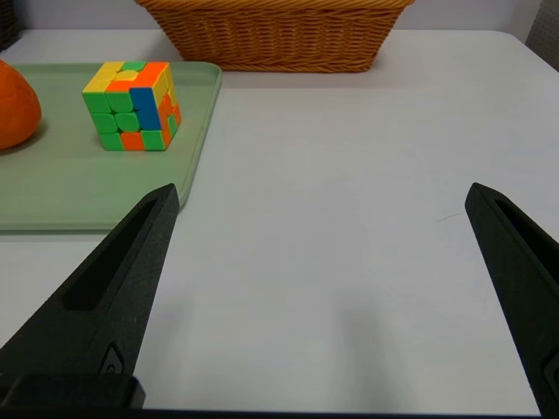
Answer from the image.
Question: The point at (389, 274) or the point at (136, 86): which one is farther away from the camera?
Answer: the point at (136, 86)

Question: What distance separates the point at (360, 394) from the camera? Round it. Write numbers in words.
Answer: seven inches

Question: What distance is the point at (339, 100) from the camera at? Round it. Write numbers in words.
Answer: sixteen inches

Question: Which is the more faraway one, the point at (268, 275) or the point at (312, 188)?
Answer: the point at (312, 188)

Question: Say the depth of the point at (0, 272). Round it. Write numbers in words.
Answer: nine inches

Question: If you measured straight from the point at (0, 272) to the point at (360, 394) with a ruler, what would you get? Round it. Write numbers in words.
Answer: nine inches

